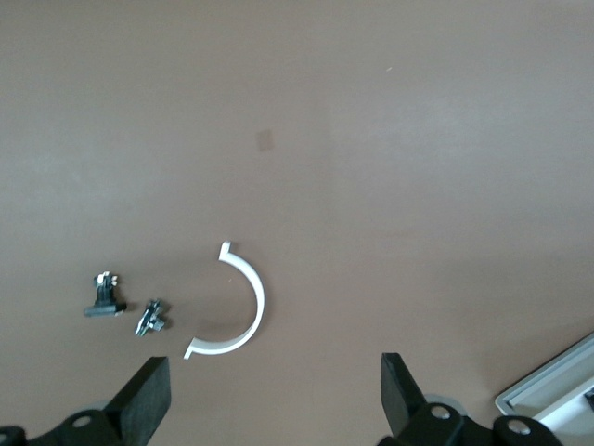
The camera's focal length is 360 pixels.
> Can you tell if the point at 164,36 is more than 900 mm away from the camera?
no
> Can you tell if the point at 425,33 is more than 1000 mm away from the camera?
no
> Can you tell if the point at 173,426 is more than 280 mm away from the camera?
yes
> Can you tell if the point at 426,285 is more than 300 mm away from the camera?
yes
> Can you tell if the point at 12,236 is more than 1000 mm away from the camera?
no
